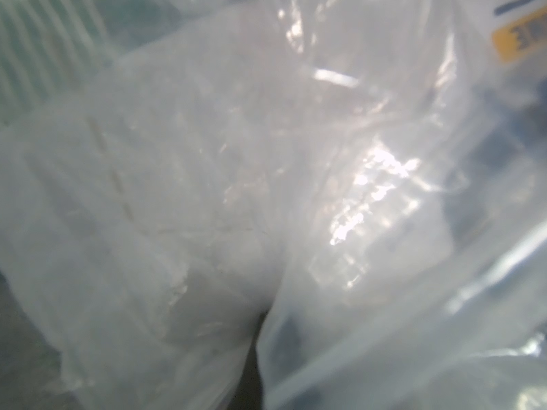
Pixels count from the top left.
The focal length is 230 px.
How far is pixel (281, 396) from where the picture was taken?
Roughly 9.3 centimetres
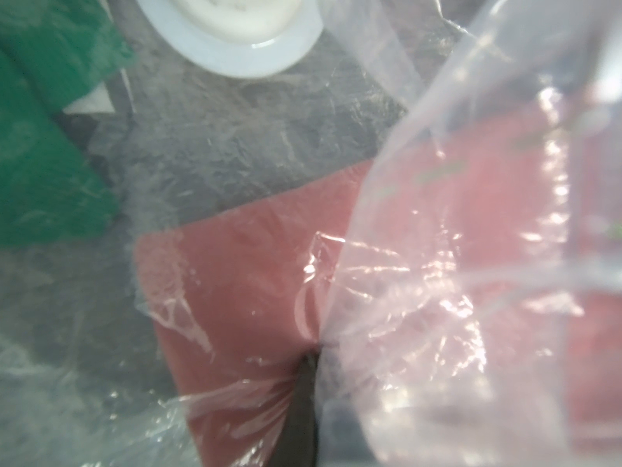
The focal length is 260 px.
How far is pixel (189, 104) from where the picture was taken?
Roughly 8.9 centimetres
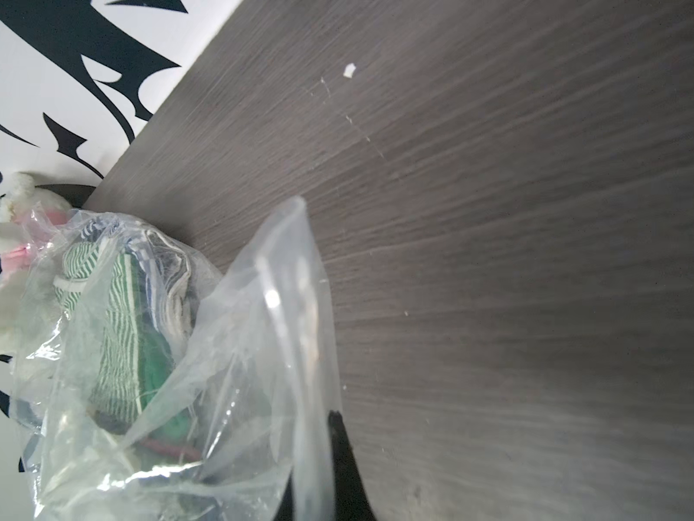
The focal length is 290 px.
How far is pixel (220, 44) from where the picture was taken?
Roughly 24.5 centimetres
